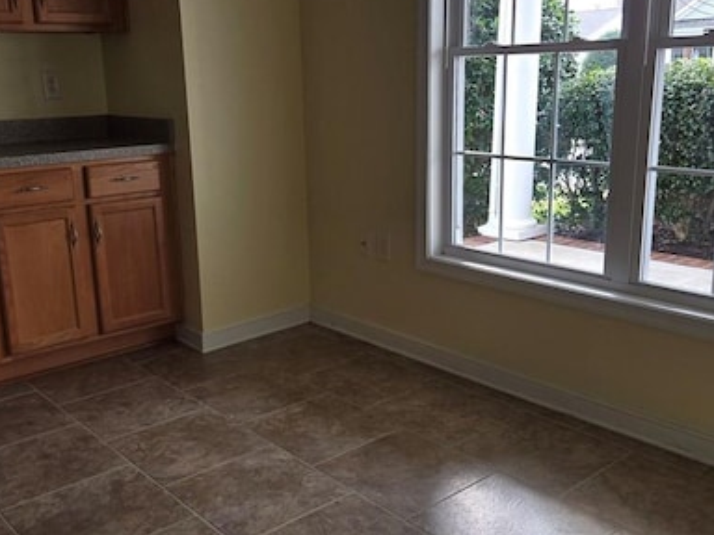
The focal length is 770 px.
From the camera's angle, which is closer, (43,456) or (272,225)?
(43,456)

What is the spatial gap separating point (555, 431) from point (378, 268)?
1118 millimetres

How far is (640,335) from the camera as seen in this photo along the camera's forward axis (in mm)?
2484

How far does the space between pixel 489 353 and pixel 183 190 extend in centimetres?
145

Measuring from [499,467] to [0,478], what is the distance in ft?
5.03

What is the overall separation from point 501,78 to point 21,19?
6.39ft

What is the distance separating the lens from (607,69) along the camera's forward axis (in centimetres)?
248

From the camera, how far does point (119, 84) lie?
11.6ft

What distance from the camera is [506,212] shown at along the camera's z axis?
9.55ft

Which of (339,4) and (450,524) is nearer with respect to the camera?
(450,524)

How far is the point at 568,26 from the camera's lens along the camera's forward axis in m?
2.57

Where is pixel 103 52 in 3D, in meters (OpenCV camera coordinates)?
(-1.19, -1.01, 3.60)

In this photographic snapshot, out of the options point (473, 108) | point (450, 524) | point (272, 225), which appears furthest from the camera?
point (272, 225)

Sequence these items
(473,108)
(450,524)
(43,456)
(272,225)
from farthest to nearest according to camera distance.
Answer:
1. (272,225)
2. (473,108)
3. (43,456)
4. (450,524)

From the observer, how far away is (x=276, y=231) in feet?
11.7

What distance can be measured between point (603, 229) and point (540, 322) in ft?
1.33

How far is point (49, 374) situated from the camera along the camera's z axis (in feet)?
10.4

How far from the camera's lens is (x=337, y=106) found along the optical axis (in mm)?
3382

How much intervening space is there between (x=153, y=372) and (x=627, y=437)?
1848 millimetres

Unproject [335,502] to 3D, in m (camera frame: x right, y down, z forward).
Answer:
(-0.06, 0.67, 2.20)

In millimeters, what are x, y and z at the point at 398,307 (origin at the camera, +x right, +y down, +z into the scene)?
(180, 173, 3331)

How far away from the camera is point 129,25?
3371mm

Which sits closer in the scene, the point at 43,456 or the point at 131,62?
the point at 43,456
